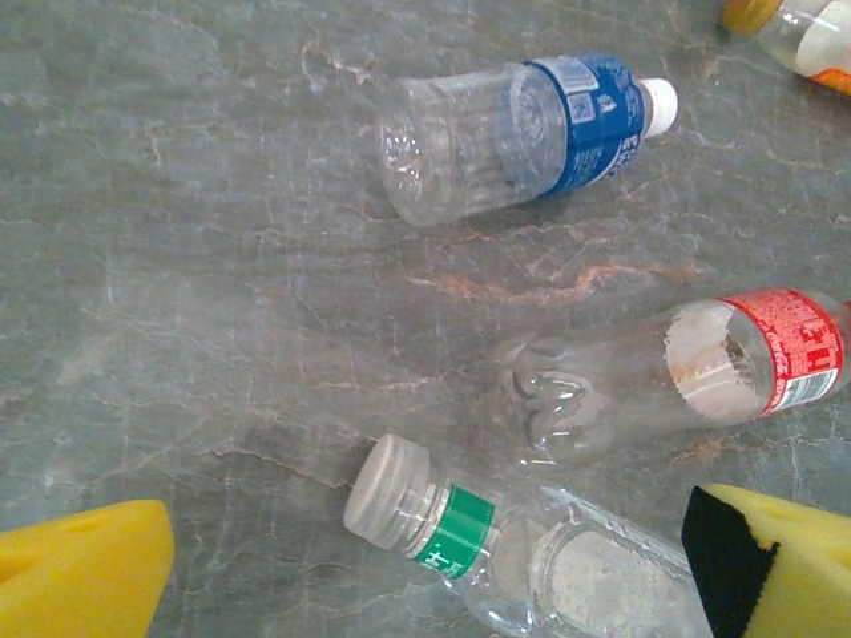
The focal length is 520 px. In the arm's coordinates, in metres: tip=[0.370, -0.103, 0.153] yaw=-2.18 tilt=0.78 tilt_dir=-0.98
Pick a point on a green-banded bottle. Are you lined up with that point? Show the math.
Green-banded bottle: pixel (495, 552)
Spot straight below the gripper: (321, 485)
Gap right in the picture ≈ 0.056 m
Gap up in the picture ≈ -0.023 m
Picture right, in the arm's axes = (cos(yaw), sin(yaw)) = (cos(-2.18), sin(-2.18)) = (-0.572, -0.820)
Picture up, in the arm's axes = (-sin(yaw), cos(yaw)) = (0.820, -0.572)
Move = gap right × picture right + gap up × picture up = 0.056 × (-0.572, -0.820) + (-0.023) × (0.820, -0.572) = (-0.051, -0.033) m
New position = tip + move = (0.370, -0.103) + (-0.051, -0.033) = (0.319, -0.136) m
Length of the move = √((-0.051)² + (-0.033)²) = 0.061 m
Lined up (within 0.02 m)? 0.061 ≥ 0.02, so no
